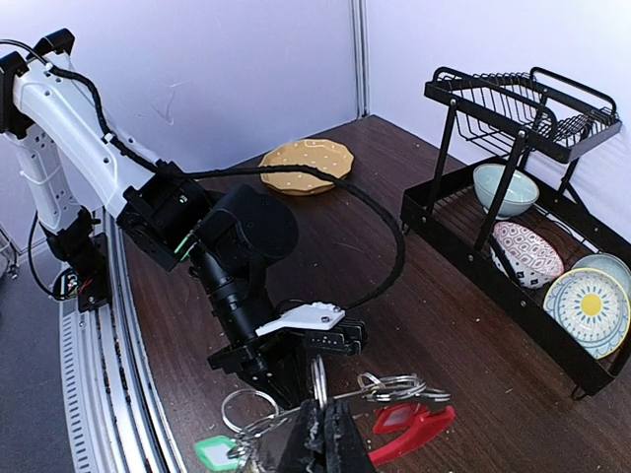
At what distance from the camera does the surface at (x=315, y=220) appear? A rough figure will do.
581 mm

What depth would a depth sensor at the camera report for the surface at (x=357, y=322)? A rough figure will do.
274 mm

How far off is the surface at (x=467, y=224) from whoever took this picture? A rough figure will do.
533 mm

Report the depth value at the surface at (x=569, y=447). A rough figure will do.
259 mm

Tell me how far it is between the surface at (x=197, y=434) and the surface at (x=315, y=220). A rough figure will do.
387 mm

